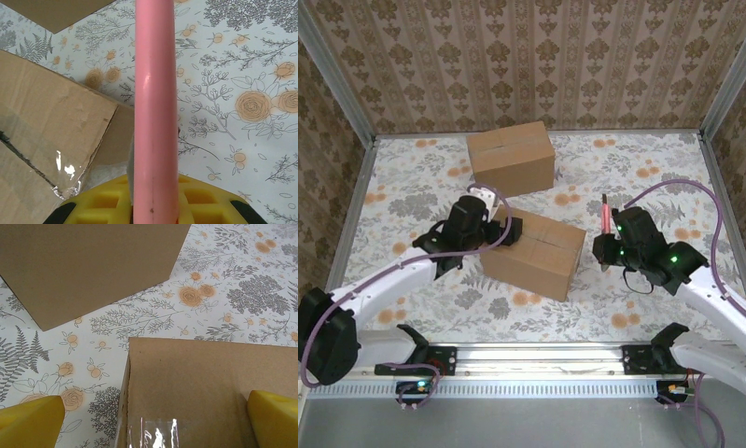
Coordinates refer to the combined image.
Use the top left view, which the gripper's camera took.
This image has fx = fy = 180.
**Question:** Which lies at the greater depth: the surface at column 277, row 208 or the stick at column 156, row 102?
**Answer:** I think the surface at column 277, row 208.

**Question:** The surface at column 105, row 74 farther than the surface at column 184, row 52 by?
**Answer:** I'd say 2.1 inches.

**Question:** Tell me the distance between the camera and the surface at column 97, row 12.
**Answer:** About 14.1 inches.

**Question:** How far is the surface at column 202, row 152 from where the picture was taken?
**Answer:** The camera is 9.5 inches from the surface at column 202, row 152.

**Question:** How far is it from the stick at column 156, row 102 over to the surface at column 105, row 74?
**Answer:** I get 11.5 inches.

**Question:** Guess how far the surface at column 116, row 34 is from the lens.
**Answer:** Close to 12.9 inches.

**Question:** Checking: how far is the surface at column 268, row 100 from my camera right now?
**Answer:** The depth is 8.6 inches.

